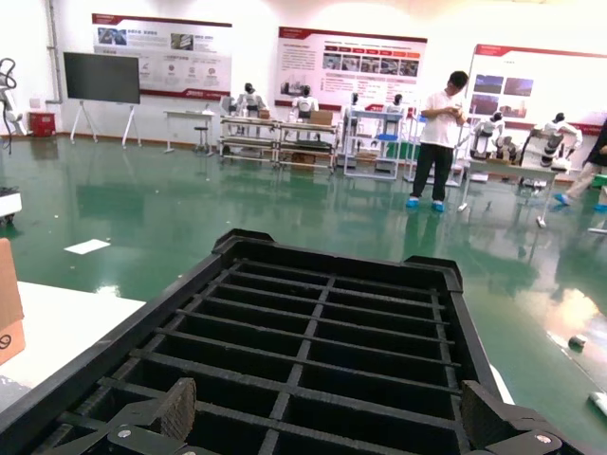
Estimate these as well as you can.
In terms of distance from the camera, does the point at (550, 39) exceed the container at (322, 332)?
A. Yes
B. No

A

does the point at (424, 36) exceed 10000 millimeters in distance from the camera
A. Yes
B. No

B

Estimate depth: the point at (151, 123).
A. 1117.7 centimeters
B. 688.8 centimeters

B

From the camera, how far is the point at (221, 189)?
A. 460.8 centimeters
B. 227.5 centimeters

A

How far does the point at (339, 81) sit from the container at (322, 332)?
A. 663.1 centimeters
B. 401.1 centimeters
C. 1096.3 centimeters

A

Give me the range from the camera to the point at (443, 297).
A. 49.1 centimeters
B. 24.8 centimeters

A

